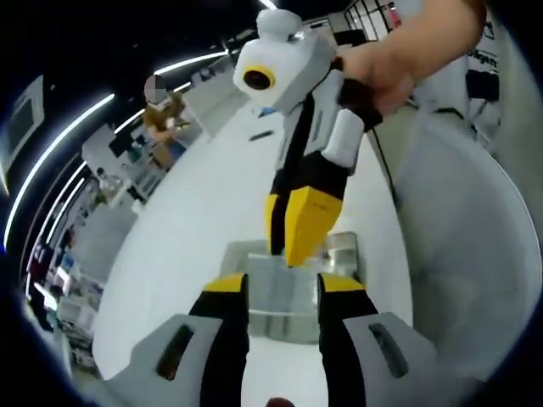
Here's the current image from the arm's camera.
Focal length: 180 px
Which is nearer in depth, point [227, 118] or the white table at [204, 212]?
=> the white table at [204, 212]
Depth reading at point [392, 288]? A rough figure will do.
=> approximately 20 centimetres
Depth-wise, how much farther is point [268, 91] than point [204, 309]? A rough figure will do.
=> approximately 7 centimetres
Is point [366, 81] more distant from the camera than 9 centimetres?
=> yep
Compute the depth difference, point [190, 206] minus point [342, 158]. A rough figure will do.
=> approximately 50 centimetres
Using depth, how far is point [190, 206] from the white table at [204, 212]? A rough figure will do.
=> approximately 11 centimetres
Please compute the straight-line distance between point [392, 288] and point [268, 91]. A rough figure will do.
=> approximately 29 centimetres
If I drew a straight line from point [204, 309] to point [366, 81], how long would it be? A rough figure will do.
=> approximately 18 centimetres
